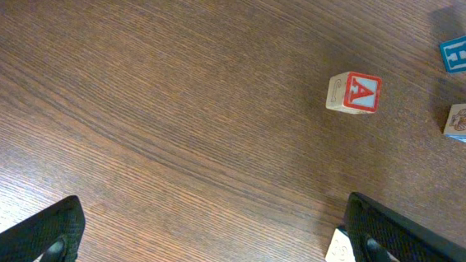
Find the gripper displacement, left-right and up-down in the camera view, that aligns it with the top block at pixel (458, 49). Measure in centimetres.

22.1 cm to the right, then 2.0 cm up

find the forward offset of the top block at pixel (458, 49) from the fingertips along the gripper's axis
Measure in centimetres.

~17.3 cm

